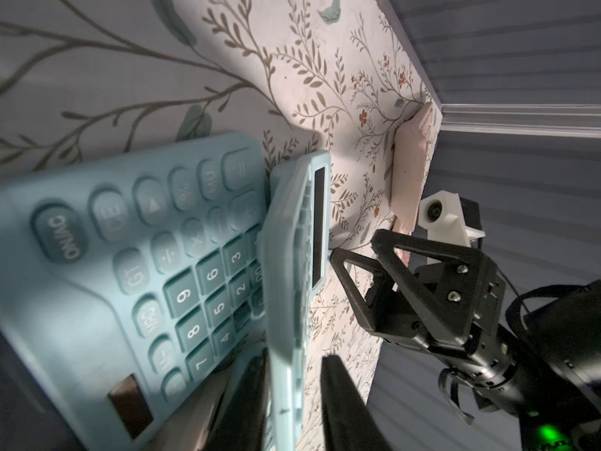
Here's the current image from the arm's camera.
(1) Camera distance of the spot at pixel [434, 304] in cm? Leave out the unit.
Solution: 17.3
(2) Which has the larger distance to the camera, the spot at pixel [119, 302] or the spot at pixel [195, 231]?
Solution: spot at pixel [195, 231]
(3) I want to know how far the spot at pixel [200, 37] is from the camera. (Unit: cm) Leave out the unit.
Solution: 11.3
